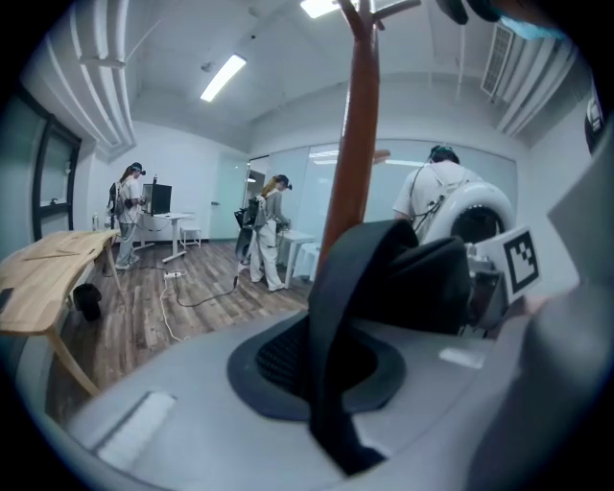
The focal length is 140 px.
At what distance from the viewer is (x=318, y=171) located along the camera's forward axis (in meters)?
2.470

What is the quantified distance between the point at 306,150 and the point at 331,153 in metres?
0.580

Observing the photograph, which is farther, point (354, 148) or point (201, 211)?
point (201, 211)

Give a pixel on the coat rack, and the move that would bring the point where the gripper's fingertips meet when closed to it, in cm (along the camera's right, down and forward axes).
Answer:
[357,144], offset (3.4, -13.6, -0.6)

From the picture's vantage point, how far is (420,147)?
1534 millimetres

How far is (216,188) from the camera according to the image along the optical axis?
3.204 meters

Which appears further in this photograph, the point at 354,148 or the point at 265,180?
the point at 265,180

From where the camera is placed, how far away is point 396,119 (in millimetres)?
1627

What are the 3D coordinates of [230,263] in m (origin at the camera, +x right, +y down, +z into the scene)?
(-1.500, 0.406, 2.631)

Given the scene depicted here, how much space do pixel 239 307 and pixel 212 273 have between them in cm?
97.3

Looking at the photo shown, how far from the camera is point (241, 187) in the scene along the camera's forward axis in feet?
12.225

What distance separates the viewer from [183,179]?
2.532 m

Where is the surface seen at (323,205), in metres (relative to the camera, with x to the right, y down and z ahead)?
(0.287, -0.641, 2.447)

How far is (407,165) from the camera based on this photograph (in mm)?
1684

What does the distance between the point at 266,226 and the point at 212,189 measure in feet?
8.145

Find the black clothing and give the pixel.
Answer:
(341, 316)

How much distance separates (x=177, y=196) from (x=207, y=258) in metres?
1.641

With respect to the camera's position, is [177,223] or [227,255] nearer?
[177,223]

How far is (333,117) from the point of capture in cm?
218.9
